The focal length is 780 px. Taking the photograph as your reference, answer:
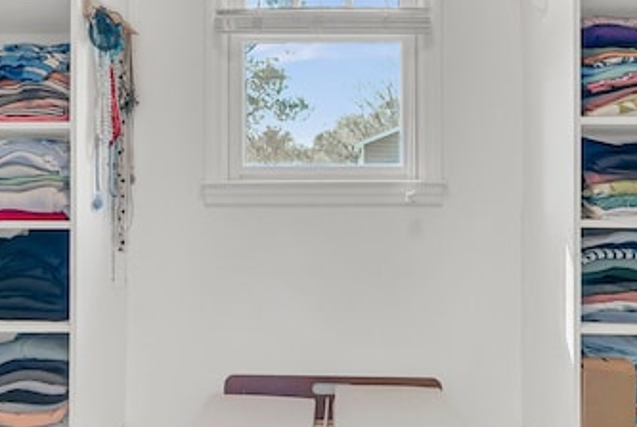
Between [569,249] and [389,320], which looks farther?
[389,320]

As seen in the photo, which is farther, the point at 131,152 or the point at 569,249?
the point at 131,152

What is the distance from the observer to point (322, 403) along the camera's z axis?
2.36 meters

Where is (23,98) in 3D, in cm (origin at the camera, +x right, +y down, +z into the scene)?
(-80, -31, 209)

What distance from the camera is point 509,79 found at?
7.92 ft

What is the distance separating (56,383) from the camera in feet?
6.83

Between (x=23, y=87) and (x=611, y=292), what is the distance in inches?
65.9

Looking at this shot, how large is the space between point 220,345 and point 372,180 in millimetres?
694

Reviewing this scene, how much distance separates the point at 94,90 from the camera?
6.85 ft

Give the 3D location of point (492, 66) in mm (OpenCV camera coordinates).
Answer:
(530, -450, 2416)

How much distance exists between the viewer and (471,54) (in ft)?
7.93

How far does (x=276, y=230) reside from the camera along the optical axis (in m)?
2.41

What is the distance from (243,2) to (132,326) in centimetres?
108

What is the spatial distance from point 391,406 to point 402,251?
1.64ft

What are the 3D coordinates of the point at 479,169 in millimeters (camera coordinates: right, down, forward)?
(489, -134, 2413)

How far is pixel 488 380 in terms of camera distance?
7.94 ft

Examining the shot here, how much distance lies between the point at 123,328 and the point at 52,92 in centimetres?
75

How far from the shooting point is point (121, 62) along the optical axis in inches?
89.3

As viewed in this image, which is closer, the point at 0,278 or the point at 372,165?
the point at 0,278

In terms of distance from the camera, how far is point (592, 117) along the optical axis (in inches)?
80.4

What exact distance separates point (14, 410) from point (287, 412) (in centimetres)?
74
